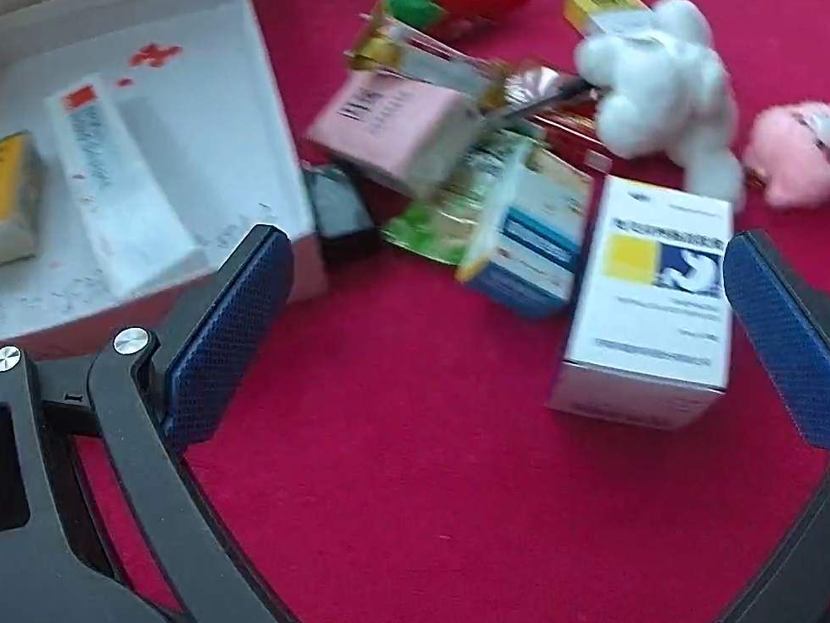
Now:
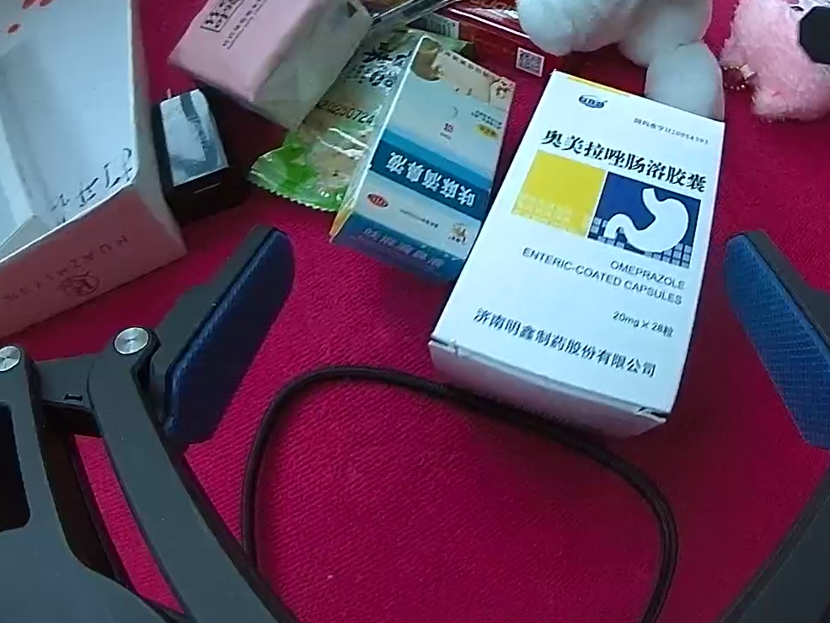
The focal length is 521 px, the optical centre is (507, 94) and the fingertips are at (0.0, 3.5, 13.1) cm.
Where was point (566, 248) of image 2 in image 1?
[641, 293]
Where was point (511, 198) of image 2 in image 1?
[599, 262]
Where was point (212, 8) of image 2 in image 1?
[347, 99]
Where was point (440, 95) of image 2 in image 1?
[543, 183]
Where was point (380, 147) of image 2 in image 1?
[504, 217]
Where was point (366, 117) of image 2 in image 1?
[475, 195]
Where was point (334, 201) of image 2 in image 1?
[454, 256]
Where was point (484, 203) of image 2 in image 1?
[576, 262]
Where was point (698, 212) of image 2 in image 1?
[719, 262]
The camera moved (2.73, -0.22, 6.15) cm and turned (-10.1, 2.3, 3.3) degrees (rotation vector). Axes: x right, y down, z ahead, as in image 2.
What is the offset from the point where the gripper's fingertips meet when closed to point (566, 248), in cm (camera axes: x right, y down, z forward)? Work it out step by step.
In image 1: (641, 293)
Lens distortion: too large to triangulate
Depth by eye ≈ 10.7 cm
Right of the camera ≈ 1.3 cm
Down from the camera ≈ 3.3 cm
From the fingertips = (right, down, depth) − fingertips = (1.3, 3.3, 10.7) − (0.0, 3.5, 13.1) = (1.3, -0.2, -2.4) cm
Between the fingers? yes
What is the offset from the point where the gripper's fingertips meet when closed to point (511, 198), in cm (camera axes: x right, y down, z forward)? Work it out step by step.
In image 1: (599, 262)
Lens distortion: too large to triangulate
Depth by eye ≈ 11.5 cm
Right of the camera = (x − centre x) × depth ÷ focal length = (511 − 507) × 11.5 ÷ 521 = 0.1 cm
Down from the camera = (y − centre y) × depth ÷ focal length = (198 − 94) × 11.5 ÷ 521 = 2.3 cm
From the fingertips = (right, down, depth) − fingertips = (0.1, 2.3, 11.5) − (0.0, 3.5, 13.1) = (0.1, -1.2, -1.6) cm
Between the fingers? maybe
